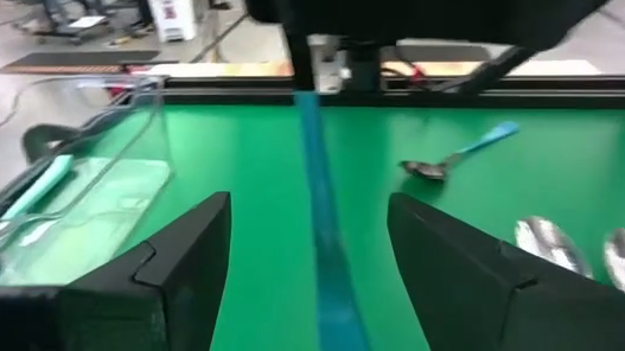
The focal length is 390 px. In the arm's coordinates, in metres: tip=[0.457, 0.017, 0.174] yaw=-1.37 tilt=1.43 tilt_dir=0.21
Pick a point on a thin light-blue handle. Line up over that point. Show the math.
Thin light-blue handle: pixel (61, 166)
Going straight down, the gripper lands at: (311, 208)
Offset right in the picture ≈ -0.271 m
Offset up in the picture ≈ 0.289 m
Picture right, in the arm's axes = (cos(yaw), sin(yaw)) = (cos(-1.37), sin(-1.37)) = (0.199, -0.980)
Picture up, in the arm's axes = (-sin(yaw), cos(yaw)) = (0.980, 0.199)
Move = offset right × picture right + offset up × picture up = -0.271 × (0.199, -0.980) + 0.289 × (0.980, 0.199) = (0.229, 0.323) m
New position = tip + move = (0.457, 0.017) + (0.229, 0.323) = (0.686, 0.340) m
Length of the move = √(0.229² + 0.323²) = 0.396 m
Already lined up (within 0.02 m)? 0.396 ≥ 0.02, so no
